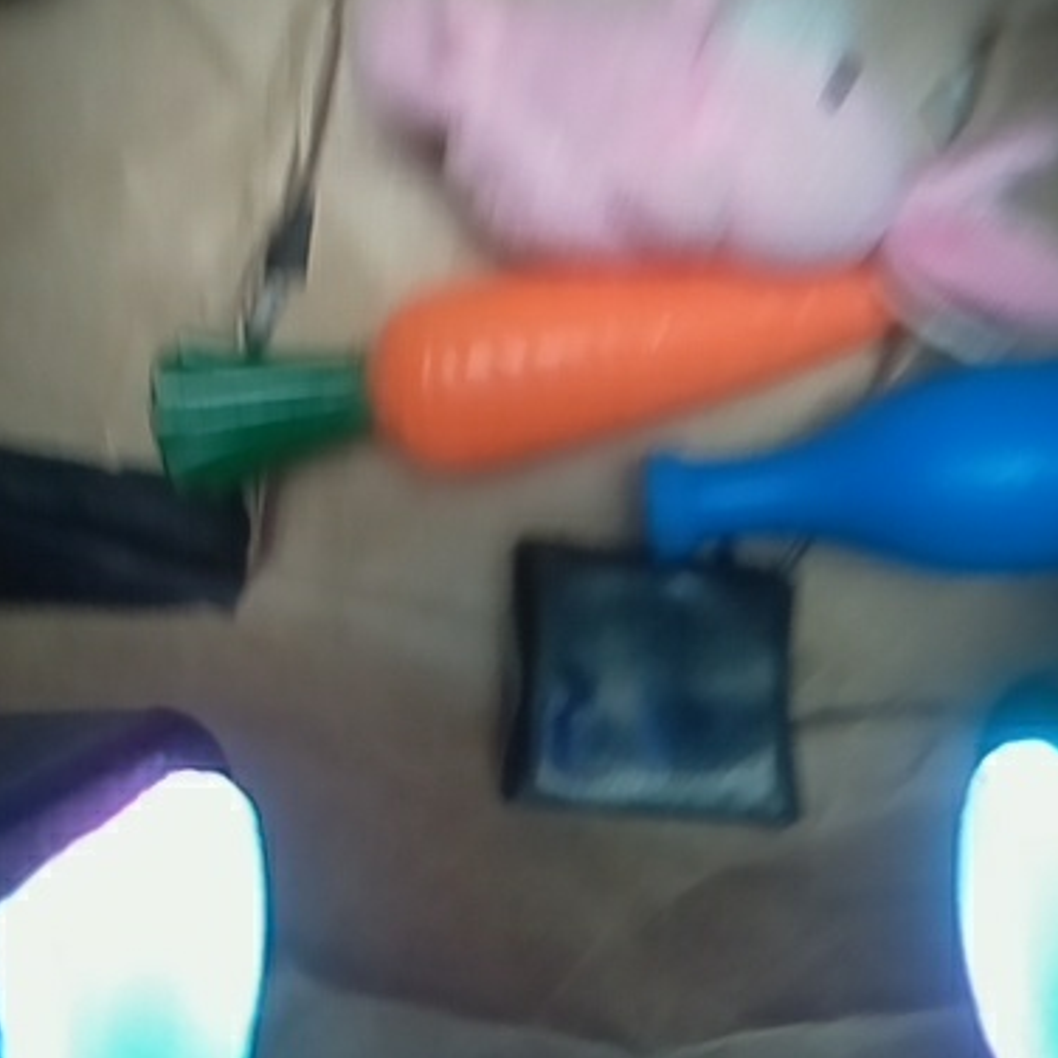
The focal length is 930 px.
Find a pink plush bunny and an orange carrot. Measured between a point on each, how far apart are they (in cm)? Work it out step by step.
Pink plush bunny: pixel (623, 133), depth ≈ 11.7 cm
Orange carrot: pixel (496, 370), depth ≈ 13.5 cm
Gap across the image ≈ 3.3 cm
Depth gap = 13.5 − 11.7 = 1.8 cm
Distance = √(gap across the image² + depth gap²) = √(3.3² + 1.8²) = 3.8 cm
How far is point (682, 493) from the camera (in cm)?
14.3
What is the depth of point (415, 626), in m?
0.17
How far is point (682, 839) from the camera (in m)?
0.15
